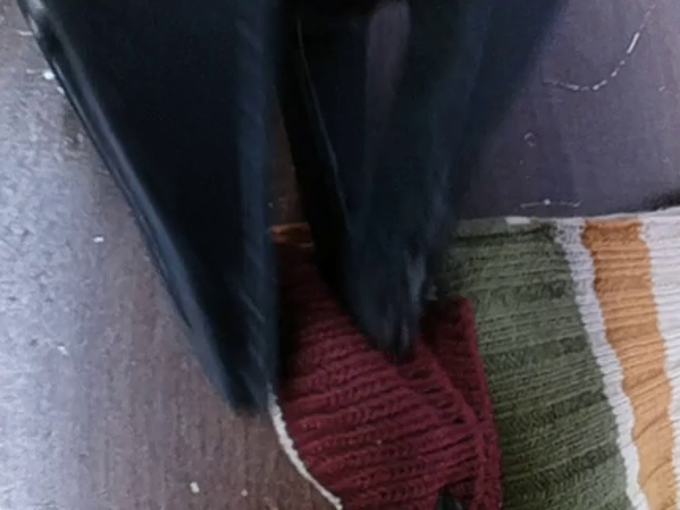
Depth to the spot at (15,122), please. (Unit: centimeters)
It's about 10.1 cm away.
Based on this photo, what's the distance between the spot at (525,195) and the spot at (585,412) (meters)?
About 0.054 m, straight-line.
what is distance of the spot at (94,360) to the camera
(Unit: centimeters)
It's about 9.6 cm away.
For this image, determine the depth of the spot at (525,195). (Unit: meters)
0.125 m.
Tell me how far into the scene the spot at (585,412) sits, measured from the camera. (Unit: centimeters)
Roughly 10.0 cm.
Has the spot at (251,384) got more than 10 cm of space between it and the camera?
no
